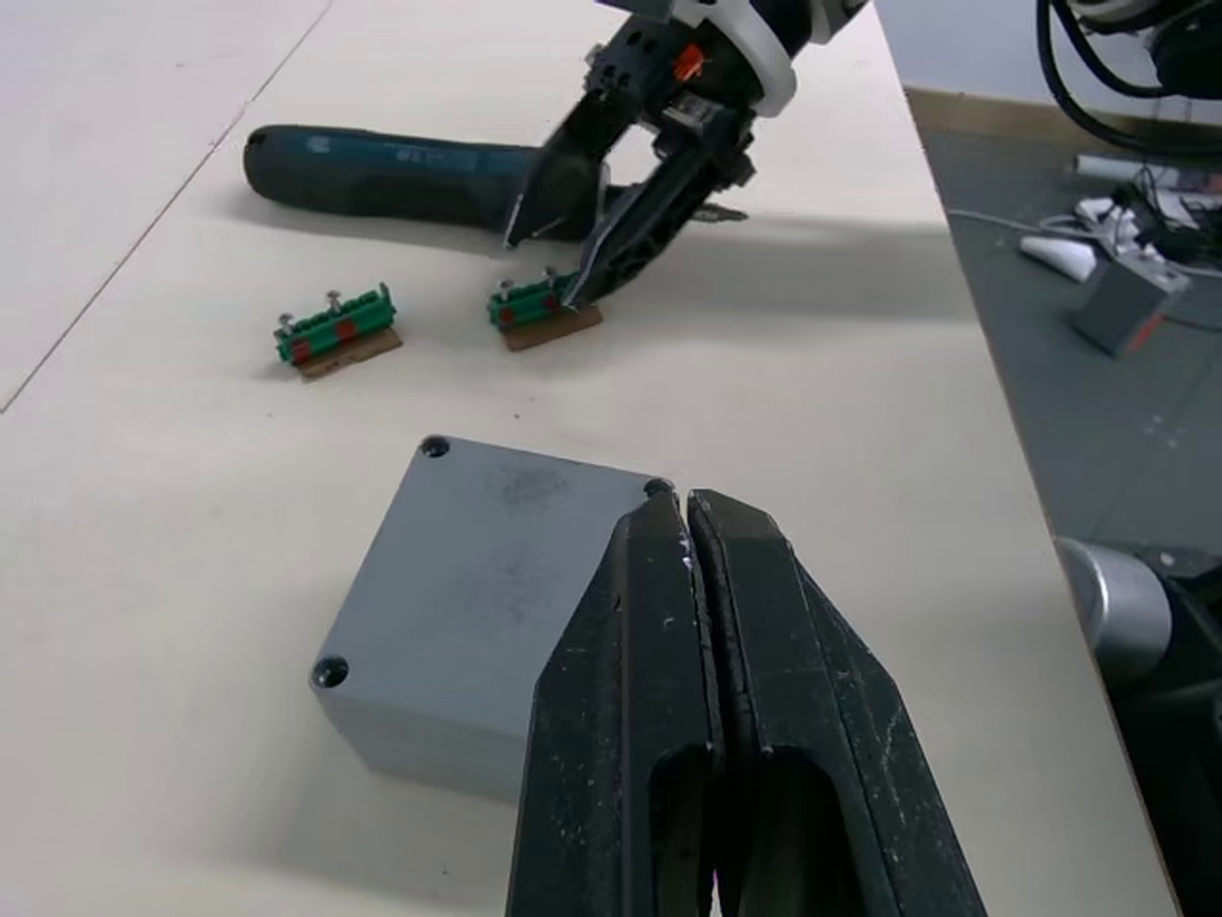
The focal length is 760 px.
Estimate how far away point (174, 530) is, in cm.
25.2
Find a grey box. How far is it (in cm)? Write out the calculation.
Pixel: (493, 533)
Opposite edges: (397, 774), (534, 454)
Apparent span = sqrt((534 - 397)^2 + (774 - 454)^2) = 348 px
Real span: about 9.1 cm
Distance from the camera = focal length * real span / apparent span = 760 * 9.1 / 348 = 19.9 cm
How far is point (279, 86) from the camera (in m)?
0.45
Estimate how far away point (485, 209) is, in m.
0.34
